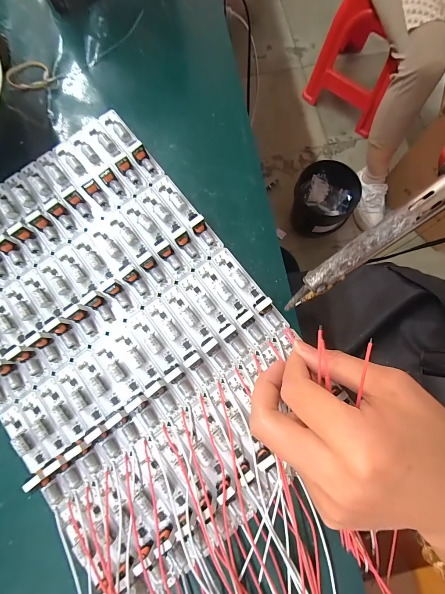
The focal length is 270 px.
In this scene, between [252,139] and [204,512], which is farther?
[252,139]

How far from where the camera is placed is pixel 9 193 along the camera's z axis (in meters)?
0.222

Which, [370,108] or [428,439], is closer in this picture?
[428,439]

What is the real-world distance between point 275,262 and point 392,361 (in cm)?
19.5

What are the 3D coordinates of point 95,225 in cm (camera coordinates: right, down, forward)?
(-9.7, -5.4, 21.2)

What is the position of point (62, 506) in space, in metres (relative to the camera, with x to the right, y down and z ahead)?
(-0.103, 0.135, 0.174)

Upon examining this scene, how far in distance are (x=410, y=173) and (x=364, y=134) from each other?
1.059ft

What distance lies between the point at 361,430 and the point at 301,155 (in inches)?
44.41

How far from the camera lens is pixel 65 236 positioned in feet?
0.695

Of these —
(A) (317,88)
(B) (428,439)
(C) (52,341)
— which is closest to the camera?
(B) (428,439)

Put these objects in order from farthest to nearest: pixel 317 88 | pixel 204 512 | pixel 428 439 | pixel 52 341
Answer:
pixel 317 88 → pixel 52 341 → pixel 204 512 → pixel 428 439

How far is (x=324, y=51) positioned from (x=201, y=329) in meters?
1.205

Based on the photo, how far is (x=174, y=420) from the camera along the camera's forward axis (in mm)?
181

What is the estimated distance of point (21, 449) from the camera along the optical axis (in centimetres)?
17.5

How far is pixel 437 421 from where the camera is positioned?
118mm

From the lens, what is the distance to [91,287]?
0.661 feet

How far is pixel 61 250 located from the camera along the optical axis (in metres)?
0.209

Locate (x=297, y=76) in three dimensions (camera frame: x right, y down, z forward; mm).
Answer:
(325, -941, 1178)

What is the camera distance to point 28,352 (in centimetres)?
19.0

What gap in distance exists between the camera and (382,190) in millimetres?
904

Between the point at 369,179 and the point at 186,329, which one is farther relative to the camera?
the point at 369,179

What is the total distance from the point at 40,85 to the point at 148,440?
30.8 cm

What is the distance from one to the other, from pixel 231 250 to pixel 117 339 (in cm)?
10.5
